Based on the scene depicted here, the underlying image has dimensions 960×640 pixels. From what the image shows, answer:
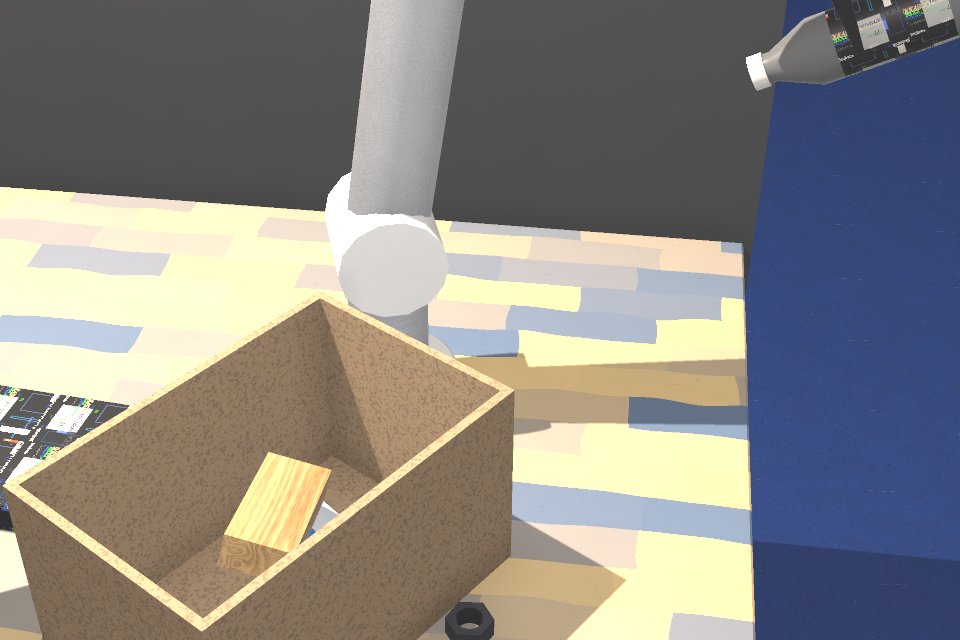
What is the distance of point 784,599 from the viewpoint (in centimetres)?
225.9

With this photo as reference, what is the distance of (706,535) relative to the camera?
3.713 feet

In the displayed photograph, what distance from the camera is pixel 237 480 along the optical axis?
3.652 ft

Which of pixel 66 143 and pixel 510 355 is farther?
pixel 66 143

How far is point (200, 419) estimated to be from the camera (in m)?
1.049

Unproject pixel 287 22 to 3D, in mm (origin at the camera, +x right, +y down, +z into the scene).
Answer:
(-197, -304, 1415)

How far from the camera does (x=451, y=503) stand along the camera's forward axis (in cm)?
100.3

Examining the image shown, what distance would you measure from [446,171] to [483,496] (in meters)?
0.541

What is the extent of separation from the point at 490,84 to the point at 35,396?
54.6 centimetres

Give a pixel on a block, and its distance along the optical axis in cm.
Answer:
[274, 514], 96.3 cm

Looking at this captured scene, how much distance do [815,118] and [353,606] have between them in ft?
9.652

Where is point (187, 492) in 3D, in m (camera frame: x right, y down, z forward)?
(-0.226, 0.133, 1.070)

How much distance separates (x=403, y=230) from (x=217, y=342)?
1.010 ft

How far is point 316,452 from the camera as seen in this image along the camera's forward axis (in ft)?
3.886

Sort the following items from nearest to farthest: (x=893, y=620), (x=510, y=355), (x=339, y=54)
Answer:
(x=510, y=355)
(x=339, y=54)
(x=893, y=620)

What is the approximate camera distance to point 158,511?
1.051 m

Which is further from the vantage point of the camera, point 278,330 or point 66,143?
point 66,143

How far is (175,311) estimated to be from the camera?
4.545 feet
